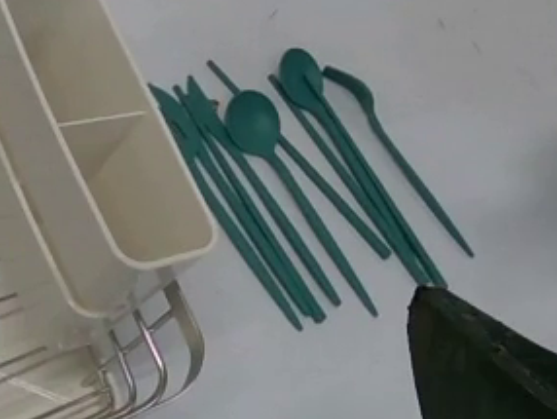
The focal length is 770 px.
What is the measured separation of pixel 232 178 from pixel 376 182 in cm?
11.5

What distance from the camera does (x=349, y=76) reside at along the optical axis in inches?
23.40

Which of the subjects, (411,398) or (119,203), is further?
(411,398)

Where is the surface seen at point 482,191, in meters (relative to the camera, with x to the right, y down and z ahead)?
(0.158, -0.014, 0.609)

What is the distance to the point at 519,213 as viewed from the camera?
0.617 m

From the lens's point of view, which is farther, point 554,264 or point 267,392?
point 554,264

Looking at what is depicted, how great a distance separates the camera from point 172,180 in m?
0.293

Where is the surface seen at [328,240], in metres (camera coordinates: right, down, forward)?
(0.033, 0.021, 0.522)

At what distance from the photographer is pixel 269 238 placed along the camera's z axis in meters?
0.503

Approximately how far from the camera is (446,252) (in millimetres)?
567

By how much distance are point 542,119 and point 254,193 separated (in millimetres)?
302

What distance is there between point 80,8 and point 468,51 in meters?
0.445

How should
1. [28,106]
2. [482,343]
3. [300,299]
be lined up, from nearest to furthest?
[482,343] → [28,106] → [300,299]

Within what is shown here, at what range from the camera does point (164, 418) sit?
42.5 centimetres

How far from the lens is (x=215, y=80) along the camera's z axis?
1.786 ft

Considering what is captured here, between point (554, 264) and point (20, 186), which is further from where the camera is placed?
point (554, 264)

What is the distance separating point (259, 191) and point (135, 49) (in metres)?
0.132

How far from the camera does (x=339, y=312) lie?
1.657 ft

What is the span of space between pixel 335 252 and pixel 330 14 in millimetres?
214

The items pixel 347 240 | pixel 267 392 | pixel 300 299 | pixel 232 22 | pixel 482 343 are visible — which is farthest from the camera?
pixel 232 22

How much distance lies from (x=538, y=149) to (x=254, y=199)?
0.280 meters

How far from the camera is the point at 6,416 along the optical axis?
371mm

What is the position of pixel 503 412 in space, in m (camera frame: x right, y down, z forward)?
(0.029, 0.026, 0.100)
